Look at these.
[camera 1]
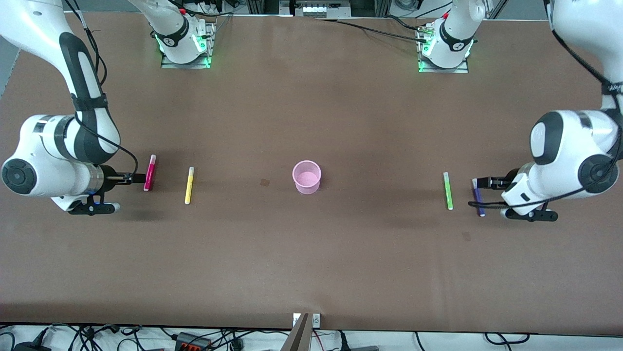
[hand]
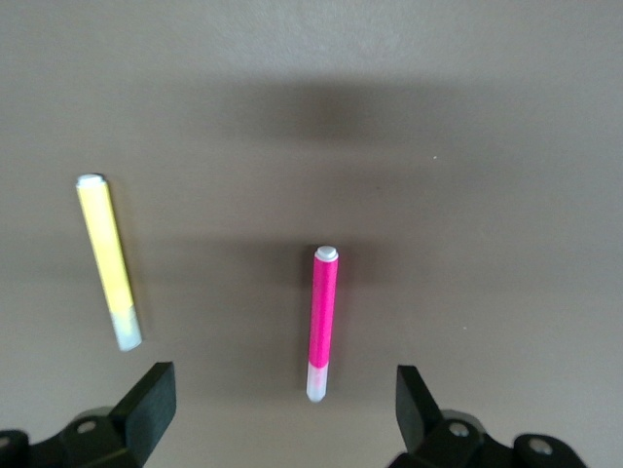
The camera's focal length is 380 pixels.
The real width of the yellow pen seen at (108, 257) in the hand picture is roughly 0.018 meters.
